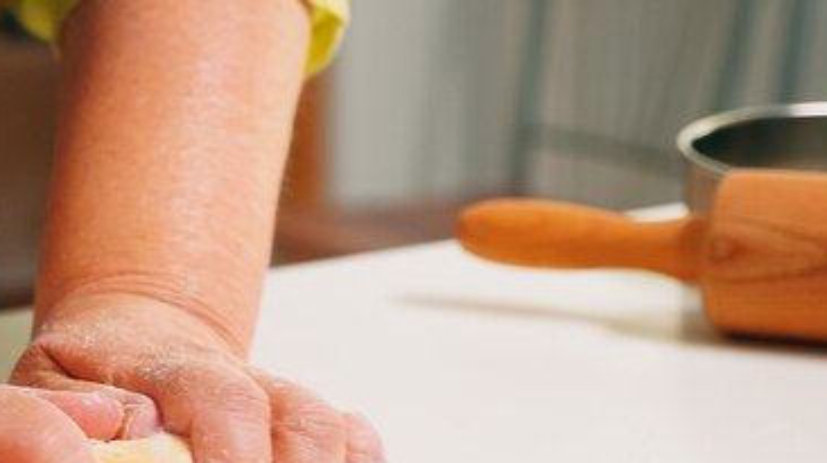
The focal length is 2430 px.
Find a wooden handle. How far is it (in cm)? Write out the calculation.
Pixel: (579, 238)
Opposite edges: (459, 224), (699, 249)
Apparent size = sqrt((699 - 459)**2 + (249 - 224)**2) = 241 px
Real size ~ 10.6 cm
Depth = focal length * real size / apparent size = 2430 * 10.6 / 241 = 106.9 cm
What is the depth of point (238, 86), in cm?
95.0
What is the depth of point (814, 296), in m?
0.984
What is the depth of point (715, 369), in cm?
99.1
